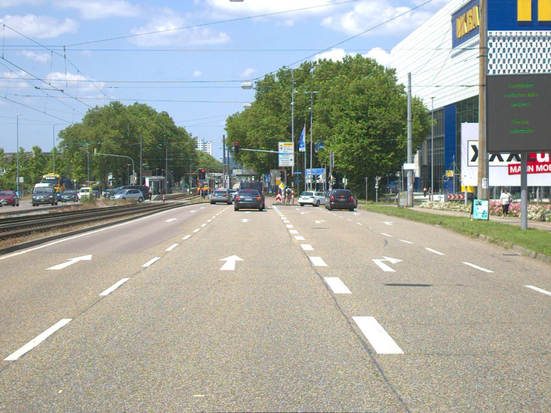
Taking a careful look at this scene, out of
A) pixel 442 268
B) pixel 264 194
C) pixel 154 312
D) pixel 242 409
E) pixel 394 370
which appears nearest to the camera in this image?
pixel 242 409

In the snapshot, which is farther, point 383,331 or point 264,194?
point 264,194

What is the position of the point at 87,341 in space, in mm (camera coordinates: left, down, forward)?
(1794, 1280, 11289)

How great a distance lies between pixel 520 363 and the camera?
10198 mm

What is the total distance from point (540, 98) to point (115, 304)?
28122mm

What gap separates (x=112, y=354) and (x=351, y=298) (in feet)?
19.2

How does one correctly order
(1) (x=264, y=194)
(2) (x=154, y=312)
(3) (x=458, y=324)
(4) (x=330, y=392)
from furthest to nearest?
(1) (x=264, y=194) > (2) (x=154, y=312) > (3) (x=458, y=324) > (4) (x=330, y=392)

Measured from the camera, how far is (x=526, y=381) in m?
9.20

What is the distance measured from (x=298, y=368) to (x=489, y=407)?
2.08 metres

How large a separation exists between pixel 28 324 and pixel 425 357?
4526 millimetres

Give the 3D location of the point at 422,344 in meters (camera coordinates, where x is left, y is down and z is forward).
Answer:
(-1.40, 1.31, 11.25)

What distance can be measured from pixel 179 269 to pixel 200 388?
12.5 m

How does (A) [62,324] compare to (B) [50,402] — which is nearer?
(B) [50,402]

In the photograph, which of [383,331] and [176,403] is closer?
[176,403]

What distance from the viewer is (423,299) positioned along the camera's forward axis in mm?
15796

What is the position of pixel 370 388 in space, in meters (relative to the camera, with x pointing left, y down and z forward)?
(-0.70, 1.34, 8.77)

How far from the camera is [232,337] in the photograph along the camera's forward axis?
11617mm

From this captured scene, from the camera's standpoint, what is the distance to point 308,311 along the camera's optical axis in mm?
14196

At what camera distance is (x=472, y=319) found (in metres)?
13.4

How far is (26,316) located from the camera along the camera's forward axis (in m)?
13.5

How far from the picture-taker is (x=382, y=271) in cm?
2074

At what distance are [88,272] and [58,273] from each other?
497 millimetres

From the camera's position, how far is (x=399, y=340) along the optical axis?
37.8ft
